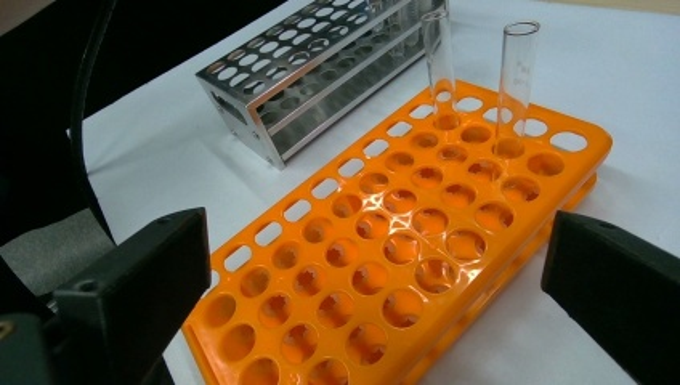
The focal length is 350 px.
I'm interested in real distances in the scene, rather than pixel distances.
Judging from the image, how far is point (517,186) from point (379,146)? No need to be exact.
around 4 inches
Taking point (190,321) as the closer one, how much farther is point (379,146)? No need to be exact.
around 4 inches
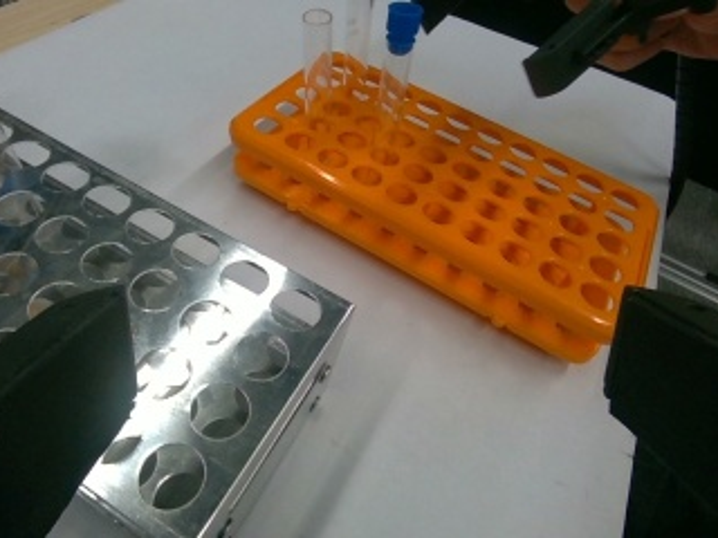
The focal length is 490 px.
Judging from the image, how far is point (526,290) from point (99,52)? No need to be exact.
around 15 inches
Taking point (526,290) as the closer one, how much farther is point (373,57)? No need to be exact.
around 8 inches
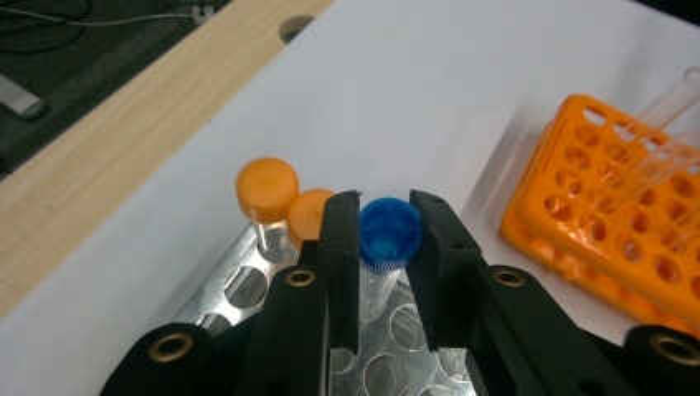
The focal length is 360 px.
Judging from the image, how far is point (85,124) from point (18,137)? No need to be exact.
around 39 inches
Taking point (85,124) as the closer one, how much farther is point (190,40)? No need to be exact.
around 2 inches
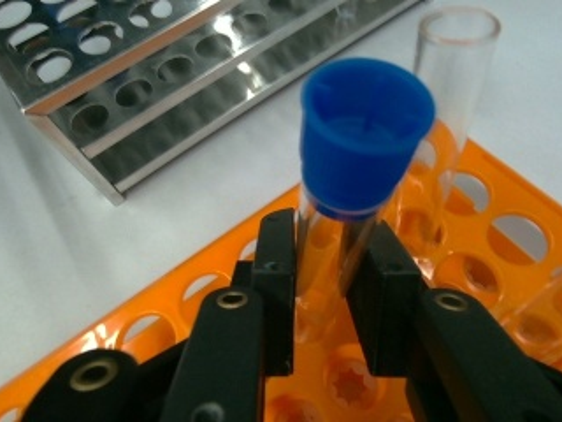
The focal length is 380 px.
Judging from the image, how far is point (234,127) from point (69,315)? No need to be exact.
around 5 inches
